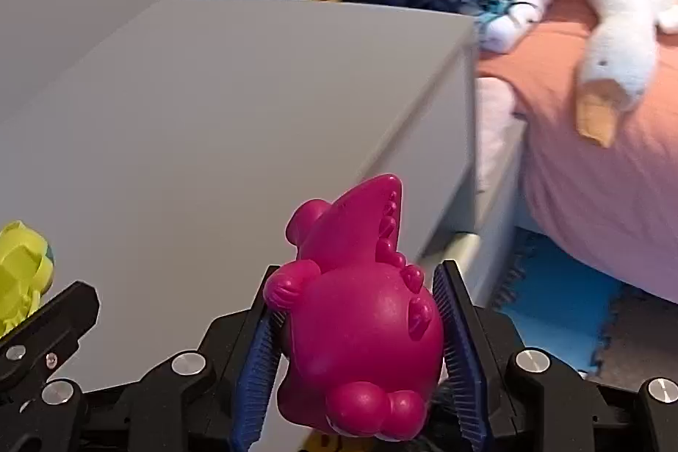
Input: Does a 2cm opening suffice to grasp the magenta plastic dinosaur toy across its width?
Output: No
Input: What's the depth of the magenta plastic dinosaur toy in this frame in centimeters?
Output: Close to 8.5cm.
